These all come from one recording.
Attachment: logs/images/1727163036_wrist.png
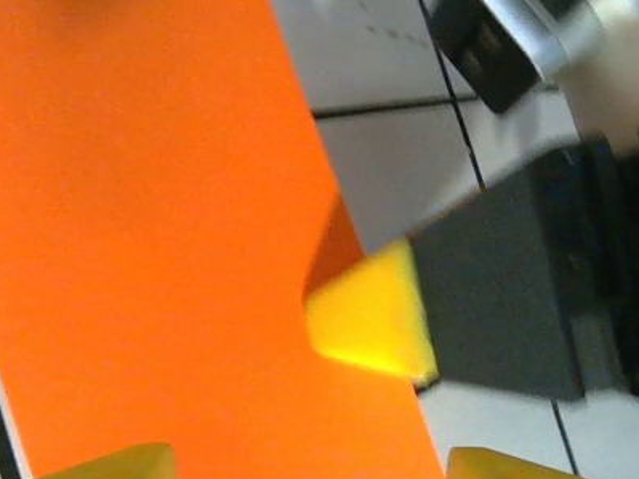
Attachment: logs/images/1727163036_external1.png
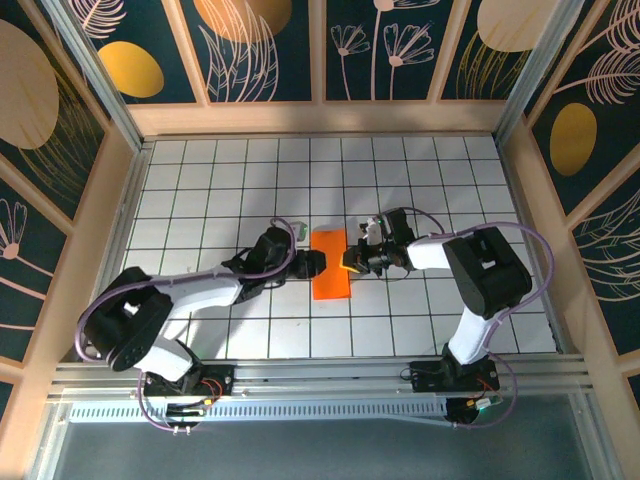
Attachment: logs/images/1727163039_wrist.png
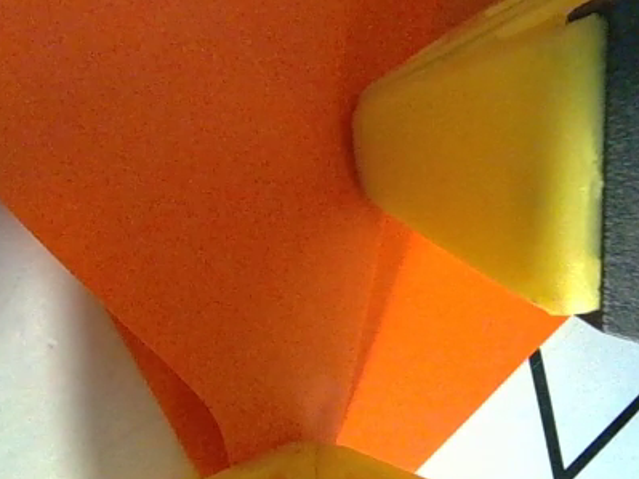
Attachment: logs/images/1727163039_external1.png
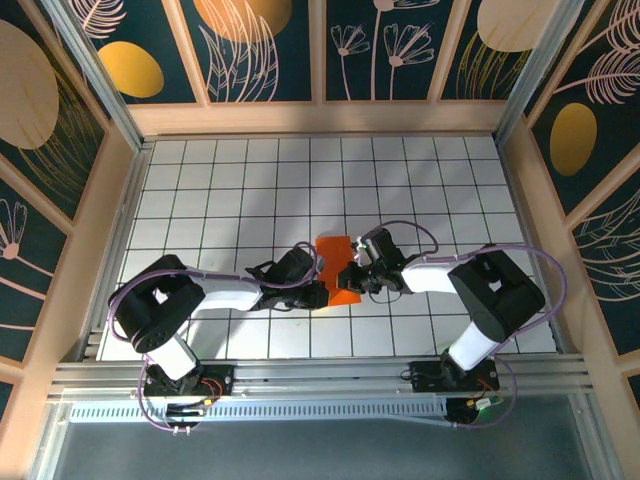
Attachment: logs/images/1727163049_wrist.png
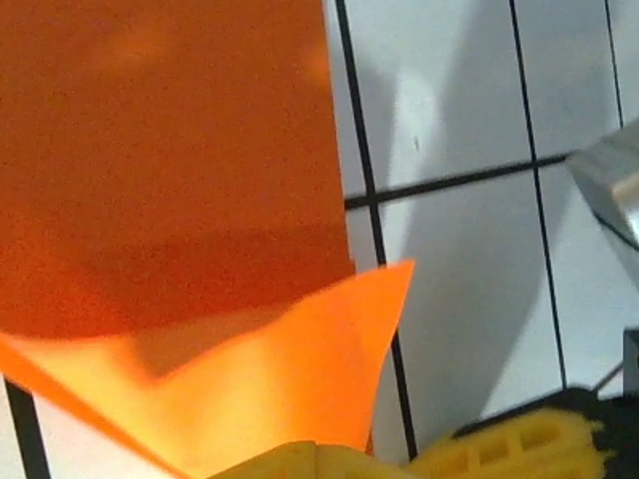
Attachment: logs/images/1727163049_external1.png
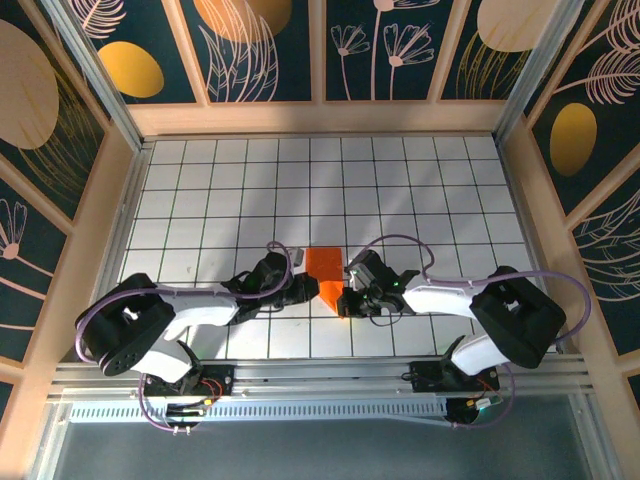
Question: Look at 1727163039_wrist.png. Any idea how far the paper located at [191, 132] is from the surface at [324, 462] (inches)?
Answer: ~1.8 in

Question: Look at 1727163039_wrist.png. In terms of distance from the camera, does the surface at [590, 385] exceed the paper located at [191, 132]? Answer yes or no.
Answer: Yes

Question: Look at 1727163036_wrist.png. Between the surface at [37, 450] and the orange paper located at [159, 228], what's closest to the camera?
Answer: The surface at [37, 450]

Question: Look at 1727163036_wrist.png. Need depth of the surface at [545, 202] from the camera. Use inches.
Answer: ~5.9 in

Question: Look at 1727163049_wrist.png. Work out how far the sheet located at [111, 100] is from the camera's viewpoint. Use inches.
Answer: ~4.7 in

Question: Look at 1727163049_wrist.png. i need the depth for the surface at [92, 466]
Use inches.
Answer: ~4.4 in

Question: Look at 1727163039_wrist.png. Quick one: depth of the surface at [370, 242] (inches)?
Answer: ~3.8 in

